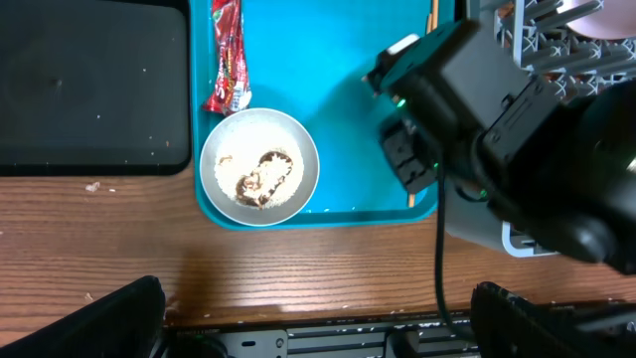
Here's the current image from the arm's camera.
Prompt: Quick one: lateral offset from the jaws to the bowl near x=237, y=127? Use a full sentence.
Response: The lateral shift required before the jaws line up with the bowl near x=237, y=127 is 0.09 meters to the left.

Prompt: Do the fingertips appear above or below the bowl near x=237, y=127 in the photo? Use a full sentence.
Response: The fingertips appear below the bowl near x=237, y=127 in the photo.

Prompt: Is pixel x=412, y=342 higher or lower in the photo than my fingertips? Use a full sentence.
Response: In the photo, pixel x=412, y=342 appears lower than the fingertips.

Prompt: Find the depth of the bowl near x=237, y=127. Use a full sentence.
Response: Relative to the camera, the bowl near x=237, y=127 sits at a depth of 0.34 meters.

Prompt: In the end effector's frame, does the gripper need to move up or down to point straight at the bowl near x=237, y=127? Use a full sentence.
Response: To aim directly at the bowl near x=237, y=127, the end effector must shift, in its own frame, down.

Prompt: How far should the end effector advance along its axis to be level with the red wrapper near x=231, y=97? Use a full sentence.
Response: Along the gripper's pointing direction, the red wrapper near x=231, y=97 lies ahead of the fingertips by 0.25 meters.

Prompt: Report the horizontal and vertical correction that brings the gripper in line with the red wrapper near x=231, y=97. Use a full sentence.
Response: Lining up the fingers on the red wrapper near x=231, y=97 means moving them 0.09 meters to the left and 0.00 meters up.

